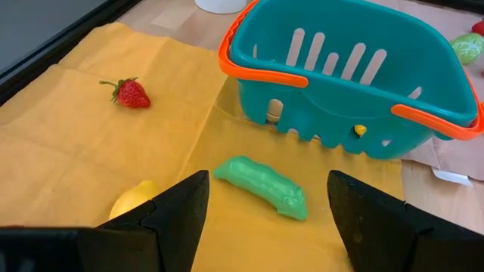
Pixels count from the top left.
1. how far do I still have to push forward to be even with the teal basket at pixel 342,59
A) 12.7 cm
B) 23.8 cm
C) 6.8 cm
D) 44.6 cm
B
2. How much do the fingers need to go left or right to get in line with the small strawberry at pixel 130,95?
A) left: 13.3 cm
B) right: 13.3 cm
A
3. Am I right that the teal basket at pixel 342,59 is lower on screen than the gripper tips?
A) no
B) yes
A
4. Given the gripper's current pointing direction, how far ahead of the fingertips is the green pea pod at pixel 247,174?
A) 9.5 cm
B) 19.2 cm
A
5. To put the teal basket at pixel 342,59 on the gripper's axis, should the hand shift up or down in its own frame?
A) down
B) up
B
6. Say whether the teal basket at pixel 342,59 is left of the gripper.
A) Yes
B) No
B
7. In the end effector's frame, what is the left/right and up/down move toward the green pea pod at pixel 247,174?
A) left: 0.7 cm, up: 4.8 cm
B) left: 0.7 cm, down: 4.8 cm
B
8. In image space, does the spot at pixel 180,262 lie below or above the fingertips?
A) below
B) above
A
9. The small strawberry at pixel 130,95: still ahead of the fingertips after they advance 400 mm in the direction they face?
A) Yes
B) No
B
